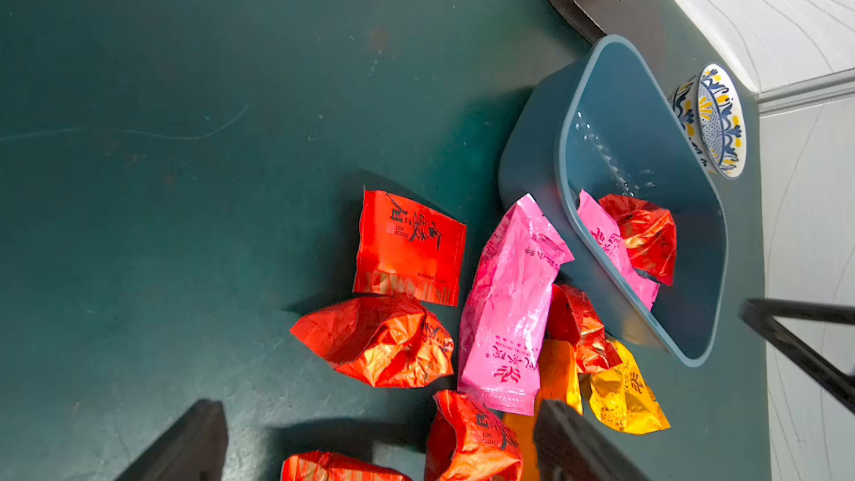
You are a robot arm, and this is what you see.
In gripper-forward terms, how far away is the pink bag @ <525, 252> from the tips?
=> about 13.9cm
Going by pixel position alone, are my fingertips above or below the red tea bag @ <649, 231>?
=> below
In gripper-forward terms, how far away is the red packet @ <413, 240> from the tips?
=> about 13.7cm
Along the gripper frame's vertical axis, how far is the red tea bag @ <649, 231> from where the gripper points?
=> down: 7.7cm
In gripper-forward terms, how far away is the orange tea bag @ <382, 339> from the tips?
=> about 7.6cm
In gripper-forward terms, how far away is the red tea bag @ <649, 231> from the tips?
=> about 22.3cm
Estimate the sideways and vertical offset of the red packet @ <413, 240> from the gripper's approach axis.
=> right: 1.7cm; down: 3.3cm
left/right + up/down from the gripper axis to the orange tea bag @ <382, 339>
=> left: 0.1cm; down: 4.7cm
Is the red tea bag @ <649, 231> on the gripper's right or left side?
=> right
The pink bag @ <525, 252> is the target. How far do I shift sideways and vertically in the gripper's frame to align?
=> right: 8.6cm; down: 4.3cm
